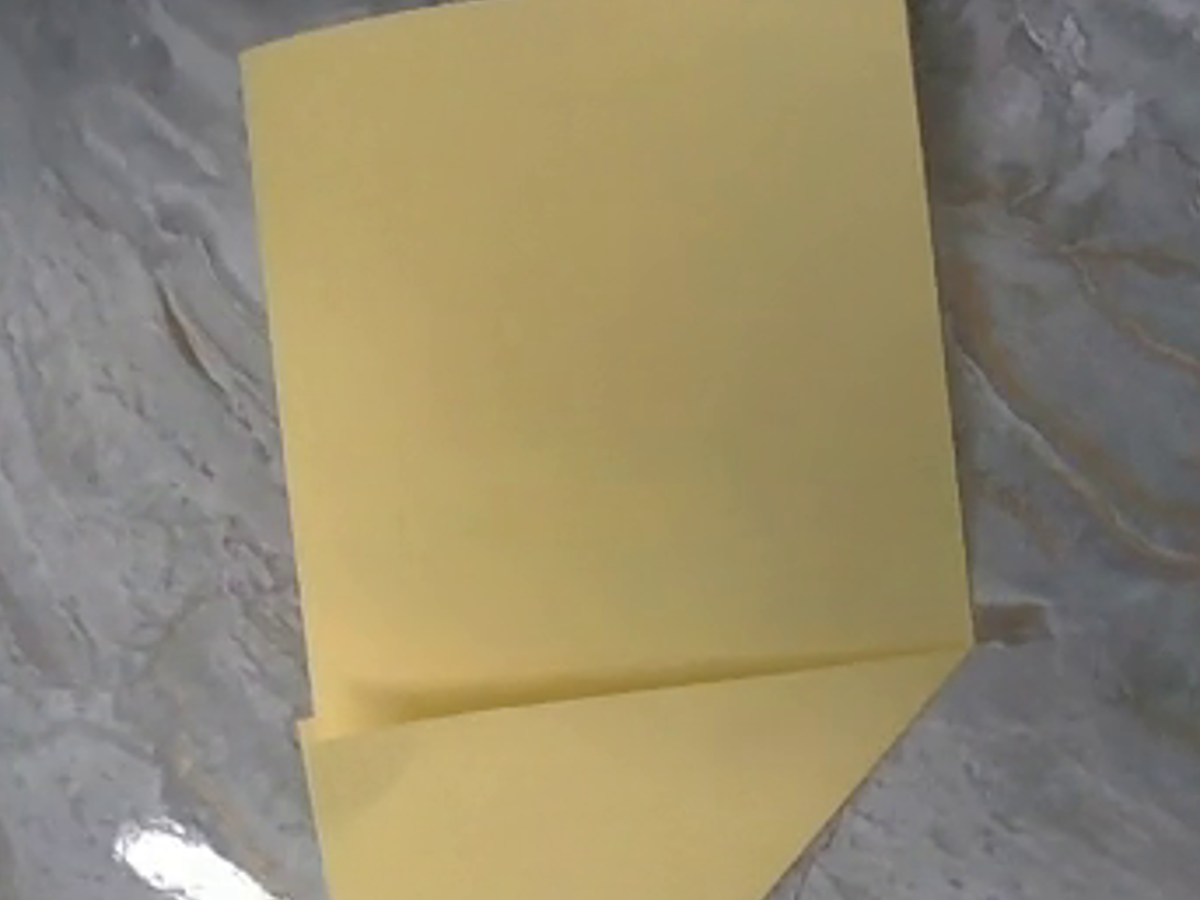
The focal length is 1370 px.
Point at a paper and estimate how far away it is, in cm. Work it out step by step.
Position in the image: (596, 239)
Endpoints: (309, 668), (966, 600)
Apparent size = sqrt((966 - 309)^2 + (668 - 600)^2) = 661 px
Physical size: about 9.6 cm
Distance = focal length * physical size / apparent size = 1370 * 9.6 / 661 = 19.9 cm
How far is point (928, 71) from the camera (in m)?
0.20
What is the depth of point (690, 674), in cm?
19.6
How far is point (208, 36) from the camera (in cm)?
24.7
